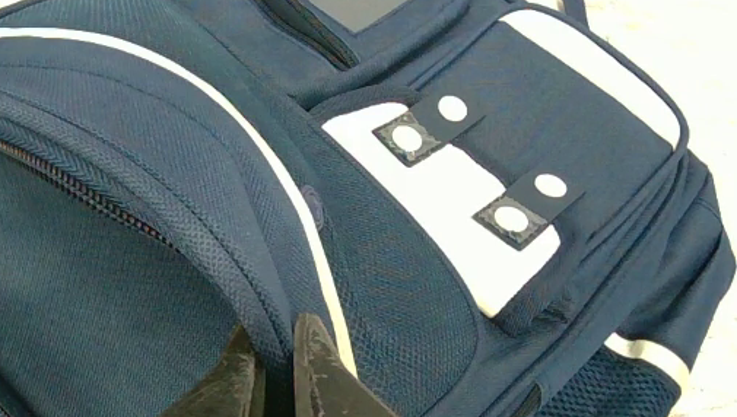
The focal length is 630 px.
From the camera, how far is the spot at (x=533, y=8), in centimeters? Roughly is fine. 38cm
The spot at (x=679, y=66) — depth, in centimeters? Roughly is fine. 49cm
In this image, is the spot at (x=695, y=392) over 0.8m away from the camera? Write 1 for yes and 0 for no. 0
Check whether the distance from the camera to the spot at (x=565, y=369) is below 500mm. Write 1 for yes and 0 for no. 1
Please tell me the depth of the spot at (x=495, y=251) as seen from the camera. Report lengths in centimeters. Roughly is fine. 26cm
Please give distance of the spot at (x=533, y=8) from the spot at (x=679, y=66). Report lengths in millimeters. 174mm
